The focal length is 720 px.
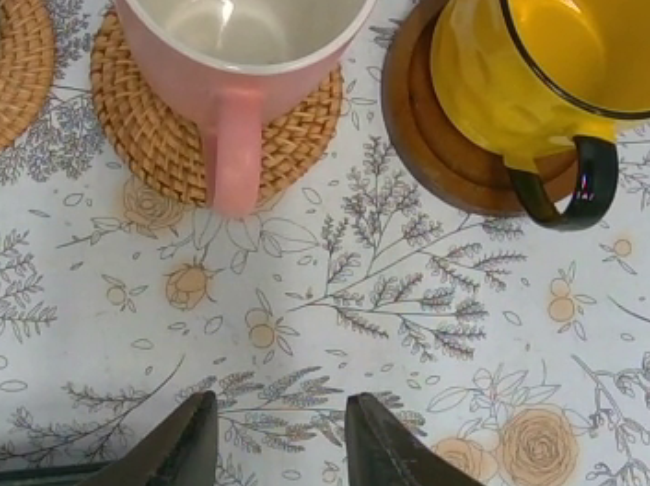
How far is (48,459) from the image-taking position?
28.5 centimetres

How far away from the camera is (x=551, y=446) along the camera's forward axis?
326 millimetres

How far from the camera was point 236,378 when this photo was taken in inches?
11.93

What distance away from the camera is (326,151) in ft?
1.061

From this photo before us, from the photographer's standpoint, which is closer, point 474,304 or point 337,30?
point 337,30

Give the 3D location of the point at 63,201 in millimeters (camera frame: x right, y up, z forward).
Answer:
(-109, 17, 299)

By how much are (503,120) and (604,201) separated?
5.3cm

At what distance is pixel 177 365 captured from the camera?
299mm

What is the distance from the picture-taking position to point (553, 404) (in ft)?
1.080

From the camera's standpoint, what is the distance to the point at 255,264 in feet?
1.020

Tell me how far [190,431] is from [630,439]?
280mm

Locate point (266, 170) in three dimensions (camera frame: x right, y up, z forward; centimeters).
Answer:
(-2.5, 3.0, 31.1)

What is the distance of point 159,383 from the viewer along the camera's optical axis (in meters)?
0.297

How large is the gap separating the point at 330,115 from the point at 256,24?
0.159 ft

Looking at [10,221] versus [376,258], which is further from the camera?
[376,258]

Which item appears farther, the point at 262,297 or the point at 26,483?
the point at 262,297

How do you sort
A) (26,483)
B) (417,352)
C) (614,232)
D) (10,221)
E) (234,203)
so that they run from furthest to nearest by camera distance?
(614,232)
(417,352)
(10,221)
(26,483)
(234,203)

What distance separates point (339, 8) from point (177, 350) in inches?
5.88

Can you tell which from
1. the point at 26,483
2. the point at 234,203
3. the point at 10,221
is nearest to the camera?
the point at 234,203

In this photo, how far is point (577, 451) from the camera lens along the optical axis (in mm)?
328

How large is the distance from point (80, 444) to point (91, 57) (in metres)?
0.162

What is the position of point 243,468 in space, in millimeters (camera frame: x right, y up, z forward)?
(-35, -96, 299)
